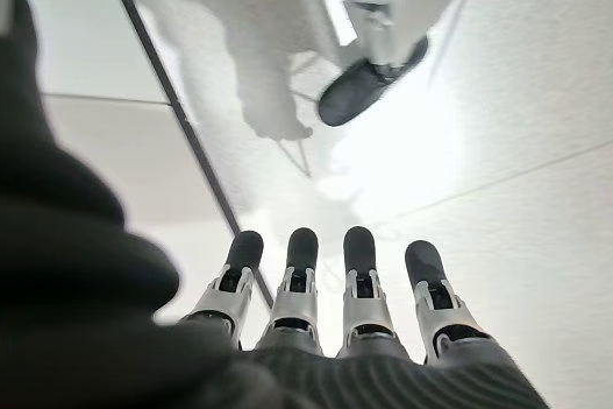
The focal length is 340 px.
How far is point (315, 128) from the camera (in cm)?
53.4
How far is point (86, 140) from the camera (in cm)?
34.9
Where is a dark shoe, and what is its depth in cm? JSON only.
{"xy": [362, 84], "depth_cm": 47.3}
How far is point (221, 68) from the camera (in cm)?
51.9
